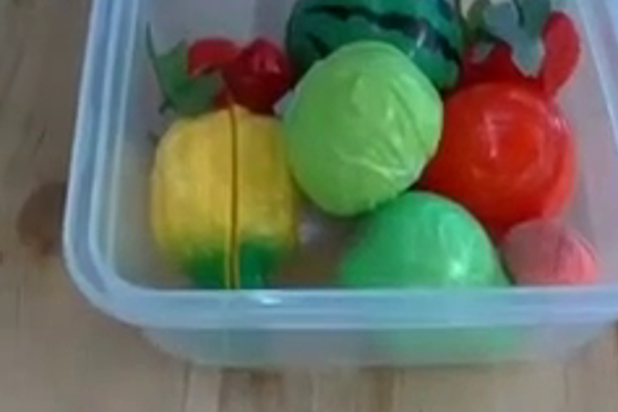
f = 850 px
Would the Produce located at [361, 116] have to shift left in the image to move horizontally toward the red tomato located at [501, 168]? No
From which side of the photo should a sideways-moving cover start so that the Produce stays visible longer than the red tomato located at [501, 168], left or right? Right
